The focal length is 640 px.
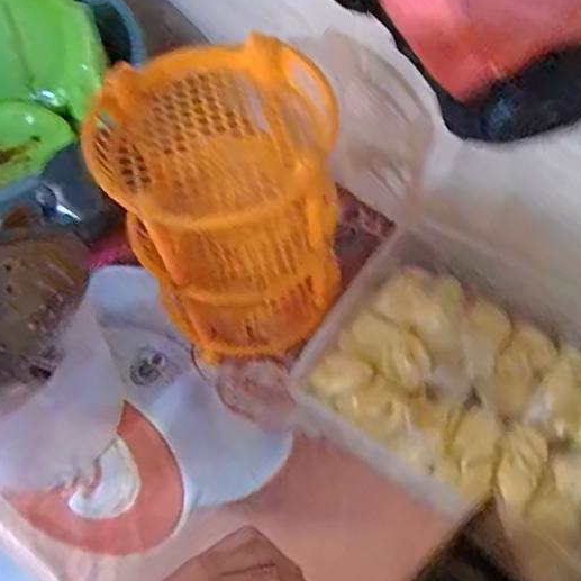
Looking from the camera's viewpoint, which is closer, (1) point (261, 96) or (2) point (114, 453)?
(1) point (261, 96)

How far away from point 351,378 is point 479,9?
17.32 inches

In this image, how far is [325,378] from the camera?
0.708 meters

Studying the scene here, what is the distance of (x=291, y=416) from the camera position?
786 millimetres

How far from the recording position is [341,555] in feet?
2.329

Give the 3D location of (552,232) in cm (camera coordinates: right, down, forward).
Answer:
(28.7, -6.3, 68.4)

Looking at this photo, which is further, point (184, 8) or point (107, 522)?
point (184, 8)

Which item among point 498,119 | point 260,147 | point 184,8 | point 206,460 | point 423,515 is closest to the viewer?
point 498,119

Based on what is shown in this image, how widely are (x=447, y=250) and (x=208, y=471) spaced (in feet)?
1.300

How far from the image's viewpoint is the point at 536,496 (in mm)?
675

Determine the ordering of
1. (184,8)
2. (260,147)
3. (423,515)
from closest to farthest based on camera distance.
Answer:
1. (260,147)
2. (423,515)
3. (184,8)

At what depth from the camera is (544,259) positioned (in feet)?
2.324

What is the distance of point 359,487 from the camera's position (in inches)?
28.42

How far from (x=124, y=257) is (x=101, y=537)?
359 mm

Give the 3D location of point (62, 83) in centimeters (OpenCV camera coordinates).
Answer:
(-35.6, -32.4, 103.9)

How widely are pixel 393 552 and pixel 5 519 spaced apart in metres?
0.447

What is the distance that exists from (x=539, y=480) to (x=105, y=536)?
1.606ft

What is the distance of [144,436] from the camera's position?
0.779 m

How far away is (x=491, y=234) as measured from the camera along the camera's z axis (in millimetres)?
723

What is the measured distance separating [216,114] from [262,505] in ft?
1.425

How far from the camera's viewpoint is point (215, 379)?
814 mm

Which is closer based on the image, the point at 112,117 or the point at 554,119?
the point at 554,119

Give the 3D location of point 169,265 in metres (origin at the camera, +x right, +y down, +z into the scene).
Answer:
(-0.124, -0.025, 0.674)
